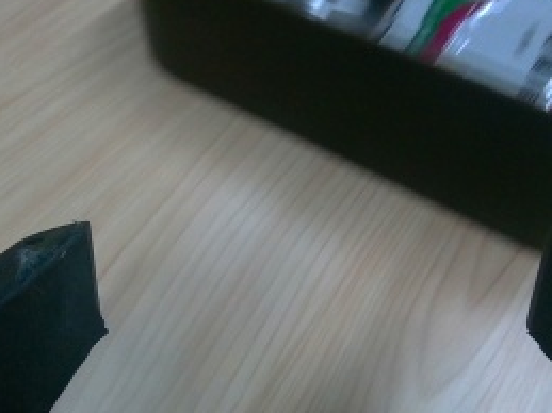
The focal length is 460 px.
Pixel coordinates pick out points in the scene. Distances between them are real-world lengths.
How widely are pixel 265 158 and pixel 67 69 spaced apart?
0.383ft

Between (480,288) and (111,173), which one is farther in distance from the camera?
(111,173)

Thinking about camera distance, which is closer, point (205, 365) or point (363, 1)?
point (205, 365)

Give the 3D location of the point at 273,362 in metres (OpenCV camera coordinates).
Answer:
(-0.001, 0.053, 0.155)

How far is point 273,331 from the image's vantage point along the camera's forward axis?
0.161 metres

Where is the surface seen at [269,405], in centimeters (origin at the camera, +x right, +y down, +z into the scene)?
(-0.2, 6.5, 14.7)

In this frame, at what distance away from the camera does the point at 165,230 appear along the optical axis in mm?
183

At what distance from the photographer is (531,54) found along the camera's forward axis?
16.4 centimetres

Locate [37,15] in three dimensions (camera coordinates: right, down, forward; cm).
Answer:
(-13.4, -10.7, 26.0)

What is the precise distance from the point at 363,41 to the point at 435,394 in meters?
0.119

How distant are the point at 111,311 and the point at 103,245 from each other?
28 mm

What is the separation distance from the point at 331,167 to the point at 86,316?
13.8 cm

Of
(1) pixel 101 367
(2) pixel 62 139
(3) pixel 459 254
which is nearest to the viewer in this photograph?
(1) pixel 101 367

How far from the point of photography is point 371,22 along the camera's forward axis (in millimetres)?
187

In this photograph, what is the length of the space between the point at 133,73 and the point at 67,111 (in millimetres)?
38

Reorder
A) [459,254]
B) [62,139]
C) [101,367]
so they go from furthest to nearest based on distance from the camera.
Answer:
[62,139] → [459,254] → [101,367]

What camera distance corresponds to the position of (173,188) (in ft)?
0.640

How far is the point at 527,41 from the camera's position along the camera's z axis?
0.545 feet

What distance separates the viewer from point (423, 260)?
178 millimetres

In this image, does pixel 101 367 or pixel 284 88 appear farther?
pixel 284 88

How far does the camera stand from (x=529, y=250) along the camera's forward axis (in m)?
0.179

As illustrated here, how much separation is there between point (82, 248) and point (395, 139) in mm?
128

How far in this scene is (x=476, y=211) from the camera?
180mm
